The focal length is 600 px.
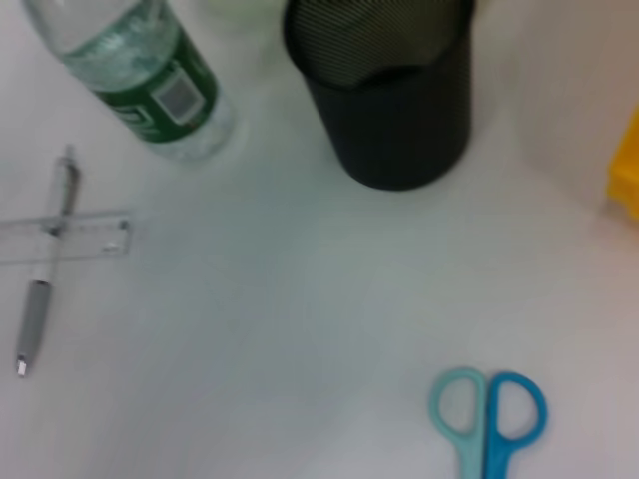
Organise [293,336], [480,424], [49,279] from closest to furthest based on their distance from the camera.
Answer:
[480,424], [293,336], [49,279]

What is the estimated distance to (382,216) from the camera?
333mm

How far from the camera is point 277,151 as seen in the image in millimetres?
364

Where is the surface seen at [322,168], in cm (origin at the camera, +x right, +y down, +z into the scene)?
(-0.2, -4.3, 35.3)

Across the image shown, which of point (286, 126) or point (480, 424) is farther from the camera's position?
point (286, 126)

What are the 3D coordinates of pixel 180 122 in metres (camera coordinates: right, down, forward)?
(-0.081, -0.066, 0.336)

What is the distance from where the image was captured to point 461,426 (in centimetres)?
28.6

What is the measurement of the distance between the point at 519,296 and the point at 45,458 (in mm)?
265

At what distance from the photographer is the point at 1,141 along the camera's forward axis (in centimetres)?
42.1

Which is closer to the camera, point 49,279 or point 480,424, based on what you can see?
point 480,424

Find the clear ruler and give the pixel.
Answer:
(60, 239)

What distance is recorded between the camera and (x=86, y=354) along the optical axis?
346 mm

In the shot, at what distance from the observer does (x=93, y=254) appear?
36.9 centimetres

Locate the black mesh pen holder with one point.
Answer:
[384,90]

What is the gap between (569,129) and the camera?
325 mm

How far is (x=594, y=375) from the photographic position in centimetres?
28.0

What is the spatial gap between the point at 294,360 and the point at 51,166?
8.53 inches

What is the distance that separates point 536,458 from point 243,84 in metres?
0.273

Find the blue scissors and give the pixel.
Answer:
[489, 424]

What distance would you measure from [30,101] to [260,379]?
26.7cm

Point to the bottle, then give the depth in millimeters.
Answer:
(140, 71), 297 millimeters
